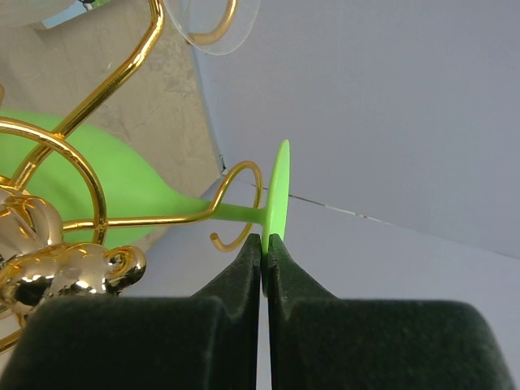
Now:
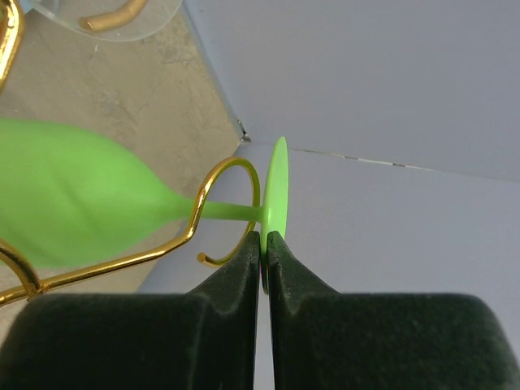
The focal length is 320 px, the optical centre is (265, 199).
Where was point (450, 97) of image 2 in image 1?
[411, 160]
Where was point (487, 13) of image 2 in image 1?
[443, 98]
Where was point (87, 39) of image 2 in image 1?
[103, 56]
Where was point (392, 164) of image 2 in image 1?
[355, 214]
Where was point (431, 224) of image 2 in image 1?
[387, 271]
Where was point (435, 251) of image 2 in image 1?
[389, 295]
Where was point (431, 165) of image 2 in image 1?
[391, 219]
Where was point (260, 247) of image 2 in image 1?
on the gripper
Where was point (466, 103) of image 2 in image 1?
[423, 168]
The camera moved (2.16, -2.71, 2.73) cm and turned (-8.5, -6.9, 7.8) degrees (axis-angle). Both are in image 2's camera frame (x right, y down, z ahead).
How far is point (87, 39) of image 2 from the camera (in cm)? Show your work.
Same point in image 1: (103, 56)
Lens distortion: small
With the camera's turn undone = (103, 56) rotated by (8.5, 6.9, -7.8) degrees = (118, 27)
Shift in x = 118 - 87 = 31 px
Pixels from centre = 118 - 265 = -147 px
Depth = (focal length * move right - pixels from centre * move ahead) / shift = (320 * 2.16 - (-147) * 2.73) / 31 = (691.2 - (-401.31)) / 31 = 1092.51 / 31 = 35.2 cm
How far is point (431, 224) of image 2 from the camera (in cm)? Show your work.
Same point in image 1: (387, 271)
Lens distortion: small
With the camera's turn undone = (387, 271) rotated by (8.5, 6.9, -7.8) degrees = (437, 205)
Shift in y = 205 - 224 = -19 px
Pixels from centre = 205 - 199 = 6 px
Depth = (focal length * move down - pixels from centre * move ahead) / shift = (320 * (-2.71) - 6 * 2.73) / (-19) = (-867.2 - 16.38) / (-19) = -883.58 / (-19) = 46.5 cm
